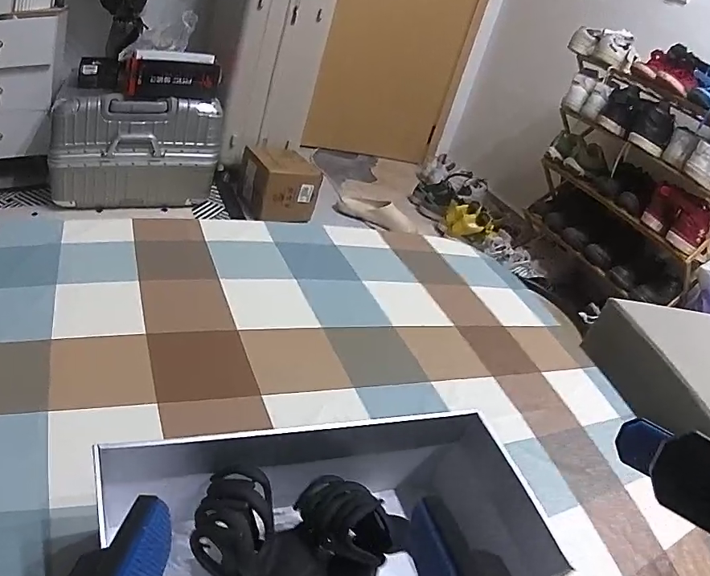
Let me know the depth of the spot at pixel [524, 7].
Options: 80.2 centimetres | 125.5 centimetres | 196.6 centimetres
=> 196.6 centimetres
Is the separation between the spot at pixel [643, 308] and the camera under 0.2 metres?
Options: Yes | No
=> No
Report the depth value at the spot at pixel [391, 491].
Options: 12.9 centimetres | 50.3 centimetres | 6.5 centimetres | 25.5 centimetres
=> 25.5 centimetres
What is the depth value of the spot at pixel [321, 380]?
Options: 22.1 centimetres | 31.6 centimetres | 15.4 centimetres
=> 31.6 centimetres
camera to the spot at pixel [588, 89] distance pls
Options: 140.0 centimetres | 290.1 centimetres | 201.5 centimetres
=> 140.0 centimetres
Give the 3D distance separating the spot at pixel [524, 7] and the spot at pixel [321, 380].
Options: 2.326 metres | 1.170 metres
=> 2.326 metres
